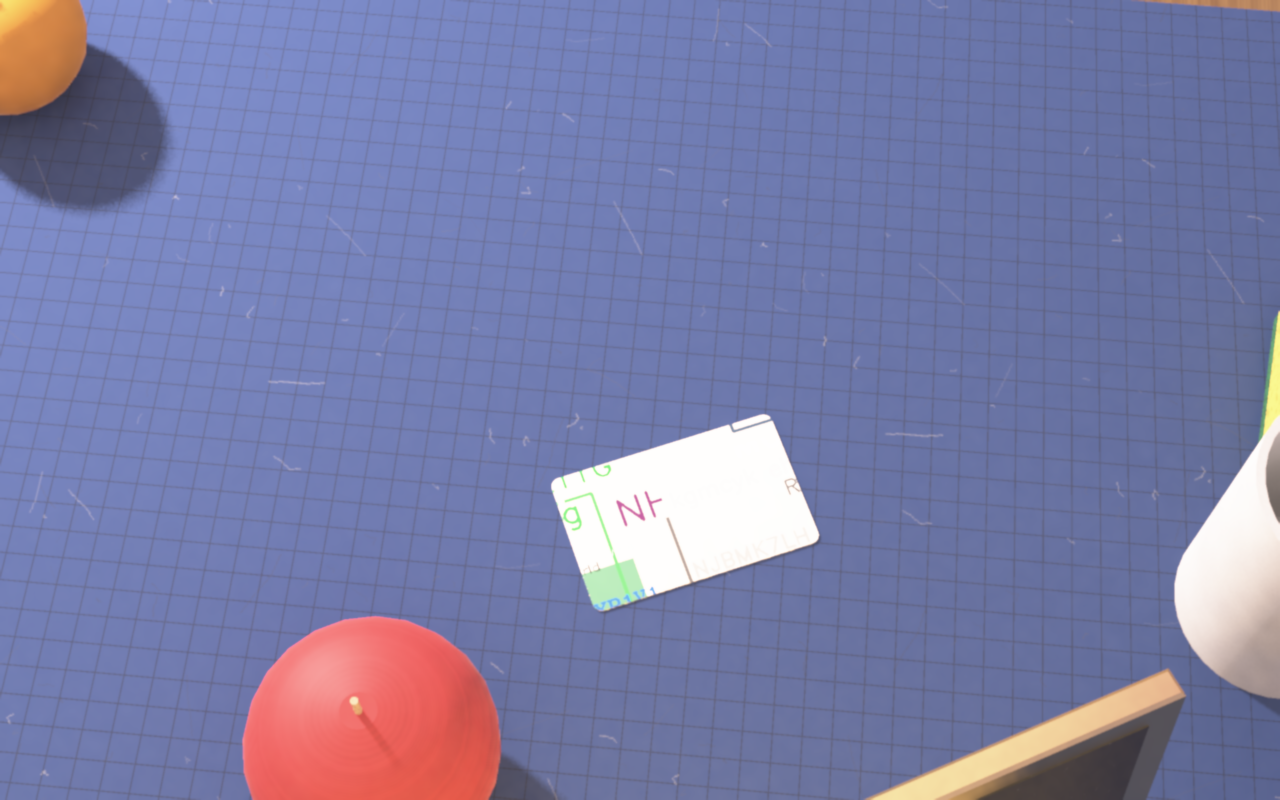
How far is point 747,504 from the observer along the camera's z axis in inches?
28.65

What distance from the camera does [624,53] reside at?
81.6 cm

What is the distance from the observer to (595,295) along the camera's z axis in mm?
767

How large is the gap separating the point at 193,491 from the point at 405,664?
14.7cm

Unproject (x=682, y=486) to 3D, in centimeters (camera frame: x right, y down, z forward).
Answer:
(1.6, 3.2, 73.1)

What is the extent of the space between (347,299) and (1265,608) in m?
0.354

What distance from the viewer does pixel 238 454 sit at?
73.7 cm

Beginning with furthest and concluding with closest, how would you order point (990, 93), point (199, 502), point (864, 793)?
1. point (990, 93)
2. point (199, 502)
3. point (864, 793)

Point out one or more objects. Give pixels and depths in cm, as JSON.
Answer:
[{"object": "card", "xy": [683, 512], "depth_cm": 72.6}]

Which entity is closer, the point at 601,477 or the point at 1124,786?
the point at 1124,786

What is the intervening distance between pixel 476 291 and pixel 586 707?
0.172 meters

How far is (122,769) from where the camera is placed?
0.685 meters

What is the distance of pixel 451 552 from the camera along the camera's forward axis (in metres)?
0.720

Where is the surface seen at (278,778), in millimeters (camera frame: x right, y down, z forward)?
(-112, 117, 617)

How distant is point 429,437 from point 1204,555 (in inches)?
11.03

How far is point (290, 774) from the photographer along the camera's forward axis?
614 mm

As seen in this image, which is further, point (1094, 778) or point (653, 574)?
point (653, 574)

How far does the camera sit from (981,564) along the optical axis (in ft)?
2.357
